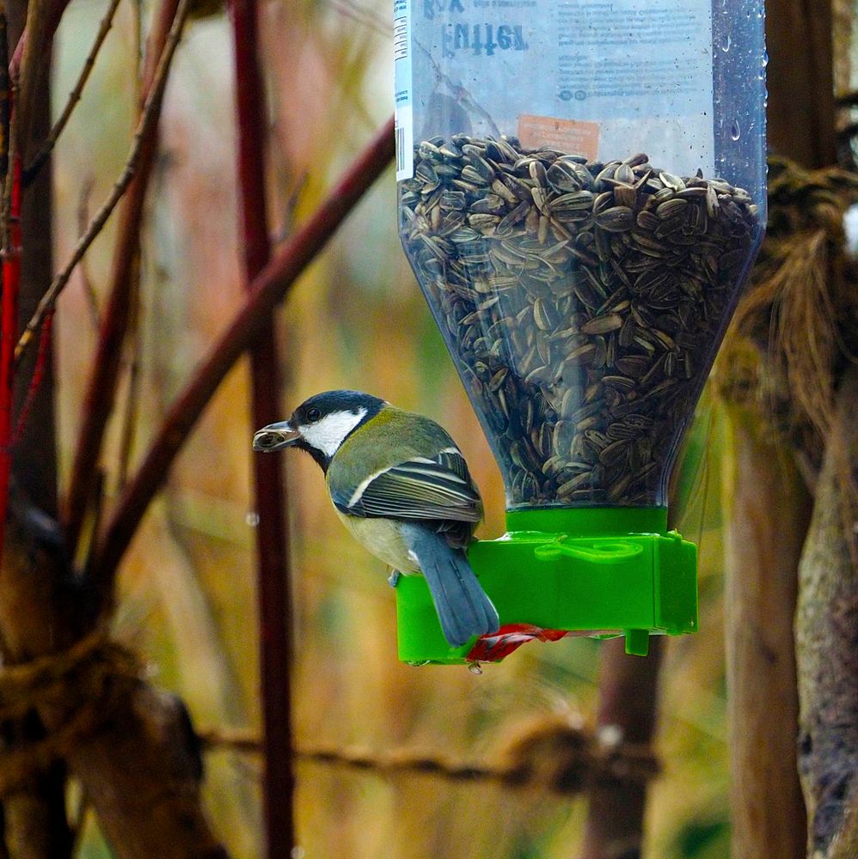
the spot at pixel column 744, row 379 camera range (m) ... 0.968
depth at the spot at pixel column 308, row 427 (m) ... 0.908
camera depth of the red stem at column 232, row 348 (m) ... 1.012
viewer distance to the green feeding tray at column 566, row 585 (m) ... 0.776
